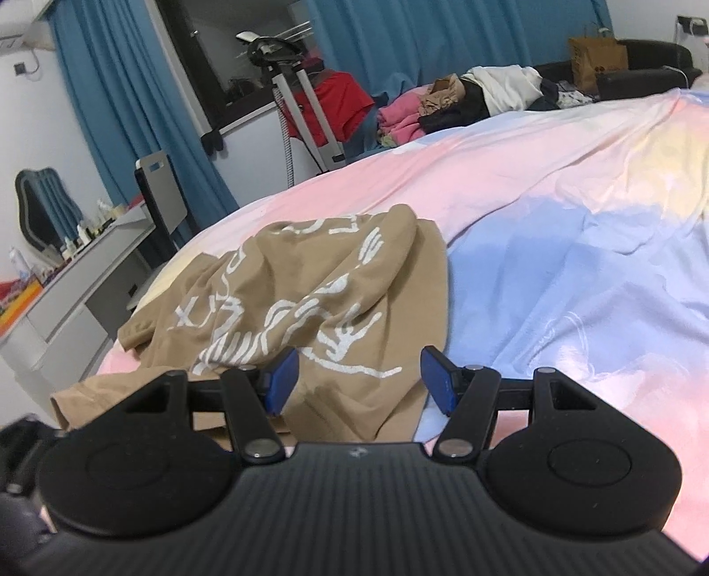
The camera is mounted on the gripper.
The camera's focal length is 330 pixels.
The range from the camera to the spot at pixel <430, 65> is 1.27 m.
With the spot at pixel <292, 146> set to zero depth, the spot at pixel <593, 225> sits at -1.30 m.
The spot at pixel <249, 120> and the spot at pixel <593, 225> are 1.68 m apart.
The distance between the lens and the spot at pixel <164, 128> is 1.37 m.
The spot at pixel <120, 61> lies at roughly 1.13 m from the camera.
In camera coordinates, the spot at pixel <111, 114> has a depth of 1.31 m.
